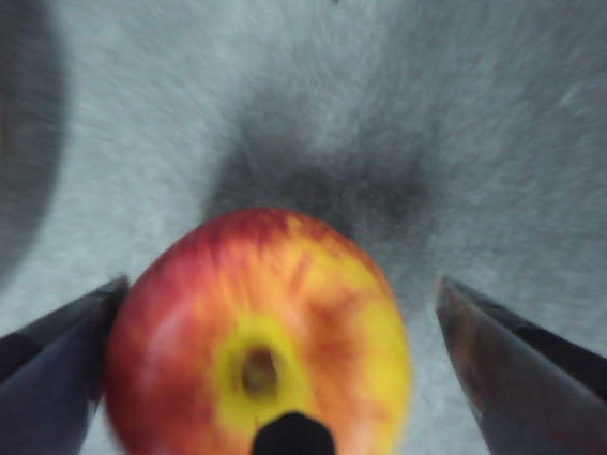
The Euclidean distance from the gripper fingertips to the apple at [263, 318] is 4 centimetres.
